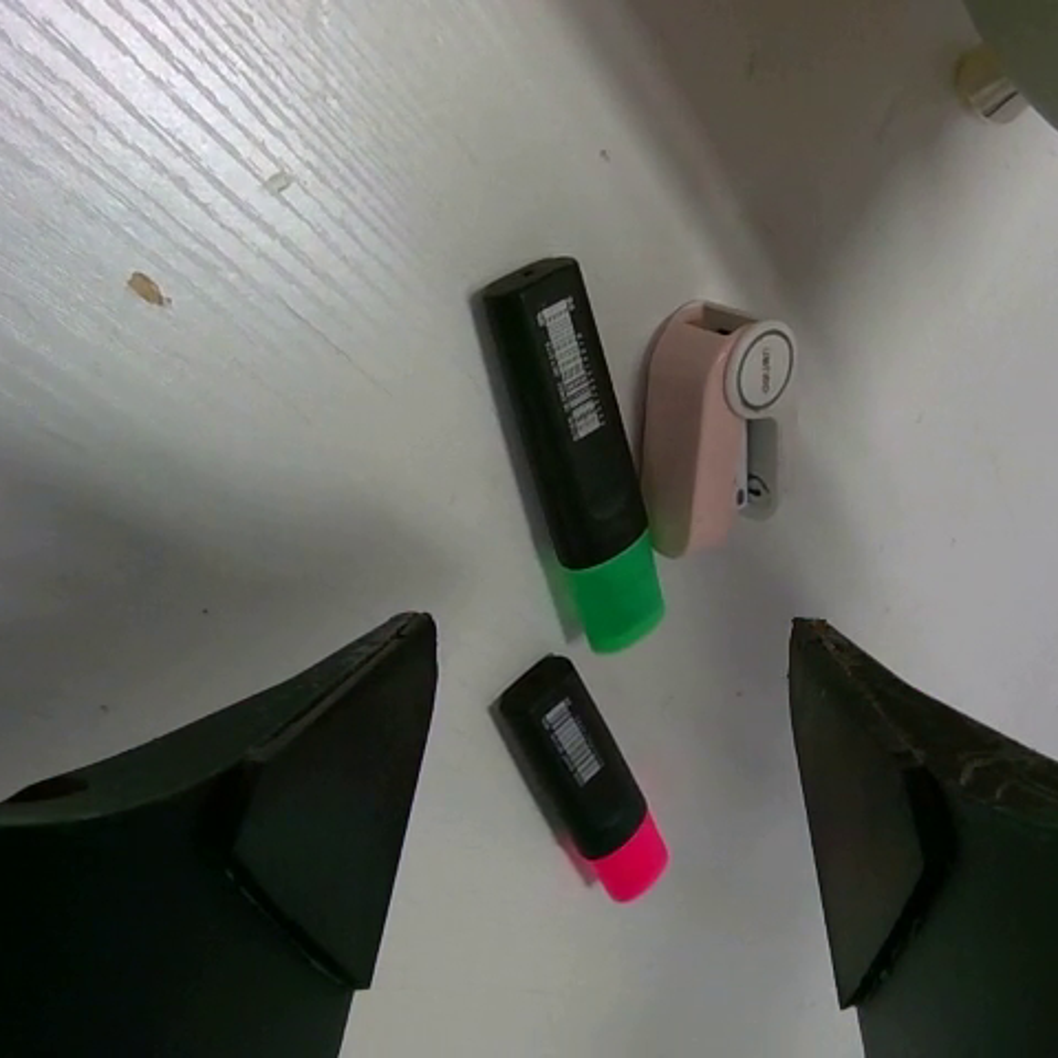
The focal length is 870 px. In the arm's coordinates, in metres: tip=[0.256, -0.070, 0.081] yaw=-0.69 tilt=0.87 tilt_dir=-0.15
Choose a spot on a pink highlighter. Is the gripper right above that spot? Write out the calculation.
Pink highlighter: at (585, 776)
Going straight down, the gripper lands at: (398, 512)
Error right in the image ≈ 0.039 m
Error up in the image ≈ -0.095 m
Image right, in the arm's axes = (cos(yaw), sin(yaw)) = (cos(-0.69), sin(-0.69)) = (0.771, -0.637)
Image up, in the arm's axes = (-sin(yaw), cos(yaw)) = (0.637, 0.771)
Move = error right × image right + error up × image up = 0.039 × (0.771, -0.637) + (-0.095) × (0.637, 0.771) = (-0.030, -0.098) m
New position = tip + move = (0.256, -0.070) + (-0.030, -0.098) = (0.226, -0.168) m
Length of the move = √((-0.030)² + (-0.098)²) = 0.102 m
Lined up (within 0.02 m)? 0.102 ≥ 0.02, so no
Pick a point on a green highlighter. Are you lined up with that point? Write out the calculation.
Green highlighter: at (571, 452)
Going straight down, the gripper lands at: (398, 512)
Error right in the image ≈ 0.038 m
Error up in the image ≈ 0.007 m
Image right, in the arm's axes = (cos(yaw), sin(yaw)) = (cos(-0.69), sin(-0.69)) = (0.771, -0.637)
Image up, in the arm's axes = (-sin(yaw), cos(yaw)) = (0.637, 0.771)
Move = error right × image right + error up × image up = 0.038 × (0.771, -0.637) + 0.007 × (0.637, 0.771) = (0.034, -0.019) m
New position = tip + move = (0.256, -0.070) + (0.034, -0.019) = (0.290, -0.089) m
Length of the move = √(0.034² + (-0.019)²) = 0.039 m
Lined up (within 0.02 m)? 0.039 ≥ 0.02, so no
